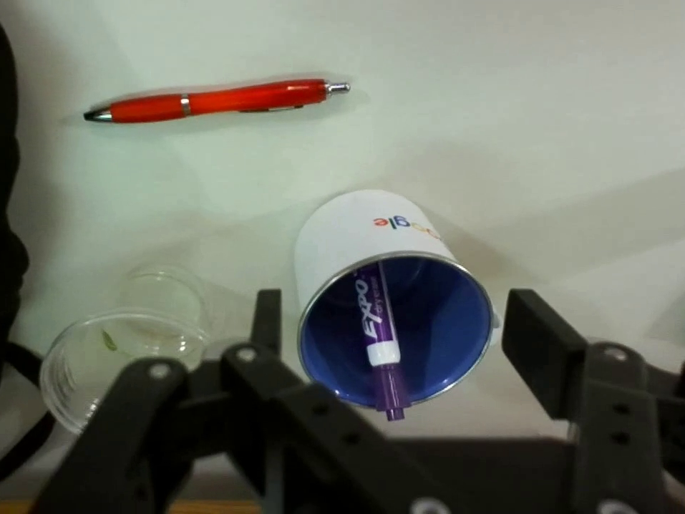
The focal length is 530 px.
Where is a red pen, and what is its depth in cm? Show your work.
Position in the image: (220, 102)
Endpoints: (84, 116), (348, 88)
Apparent size = √((348 - 84)² + (116 - 88)²) = 265 px
Physical size ≈ 13.7 cm
Depth = focal length · physical size / apparent size = 530 · 13.7 / 265 = 27.4 cm
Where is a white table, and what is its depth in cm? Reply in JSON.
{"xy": [513, 84], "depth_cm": 28.6}
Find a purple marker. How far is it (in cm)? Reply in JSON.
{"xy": [381, 314], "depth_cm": 28.9}
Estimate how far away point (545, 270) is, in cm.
34.9
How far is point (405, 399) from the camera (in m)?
0.279
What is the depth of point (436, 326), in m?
0.310
